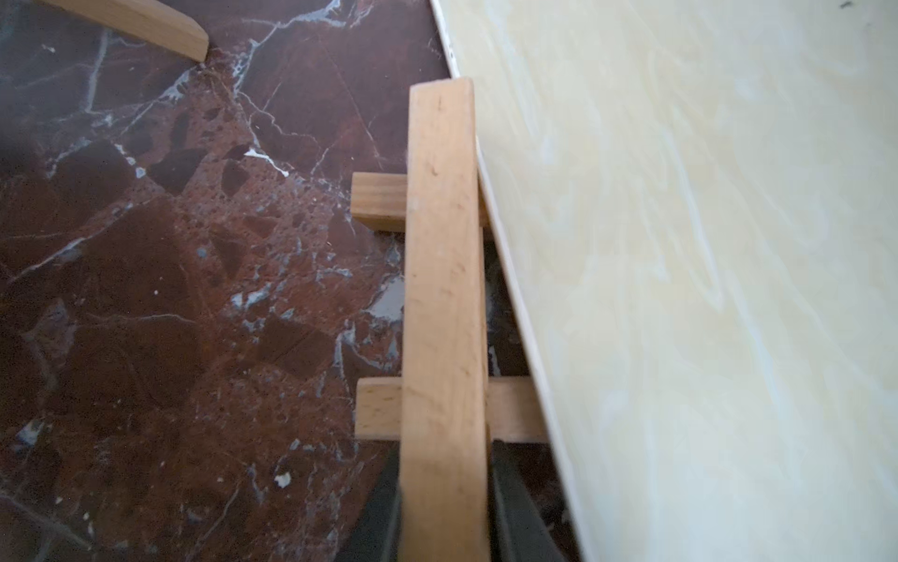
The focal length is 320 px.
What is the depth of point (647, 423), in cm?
10.2
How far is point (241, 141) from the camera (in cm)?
15.7
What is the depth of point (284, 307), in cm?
13.8
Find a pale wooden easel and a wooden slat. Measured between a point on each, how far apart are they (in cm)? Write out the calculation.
Pale wooden easel: at (148, 20), depth ≈ 14.3 cm
Wooden slat: at (444, 332), depth ≈ 7.6 cm
Gap across the image ≈ 18.2 cm
Depth gap = 14.3 - 7.6 = 6.7 cm
Distance = sqrt(gap across the image^2 + depth gap^2) = sqrt(18.2^2 + 6.7^2) = 19.4 cm
